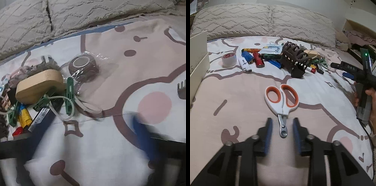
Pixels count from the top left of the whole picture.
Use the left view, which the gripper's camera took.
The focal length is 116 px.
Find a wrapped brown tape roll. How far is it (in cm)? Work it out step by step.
Position in the image: (83, 68)
Edges: (70, 75), (96, 62)
Apparent size = √((96 − 70)² + (75 − 62)²) = 29 px
Physical size ≈ 4.6 cm
Distance = focal length × physical size ÷ apparent size = 116 × 4.6 ÷ 29 = 18.4 cm
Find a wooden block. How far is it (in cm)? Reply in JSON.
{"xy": [39, 85], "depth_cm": 15.9}
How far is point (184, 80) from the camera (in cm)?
12.1
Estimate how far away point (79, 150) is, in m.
0.110
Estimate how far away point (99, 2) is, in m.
0.415
